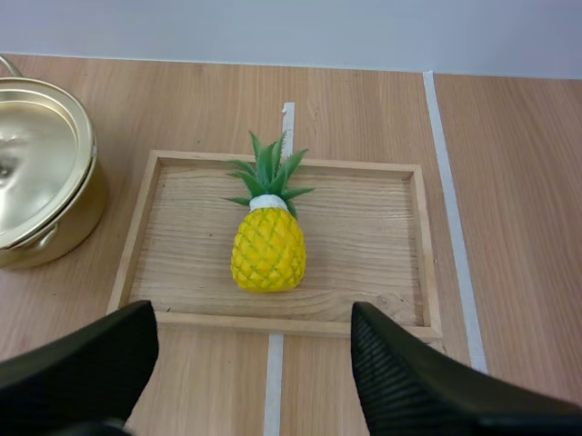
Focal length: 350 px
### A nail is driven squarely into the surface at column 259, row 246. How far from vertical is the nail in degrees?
15 degrees

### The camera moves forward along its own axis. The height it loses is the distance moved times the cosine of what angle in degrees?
26 degrees

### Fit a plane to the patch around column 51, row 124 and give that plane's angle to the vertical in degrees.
80 degrees

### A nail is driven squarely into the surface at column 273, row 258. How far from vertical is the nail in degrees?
14 degrees

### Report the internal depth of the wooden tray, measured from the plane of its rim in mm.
16 millimeters

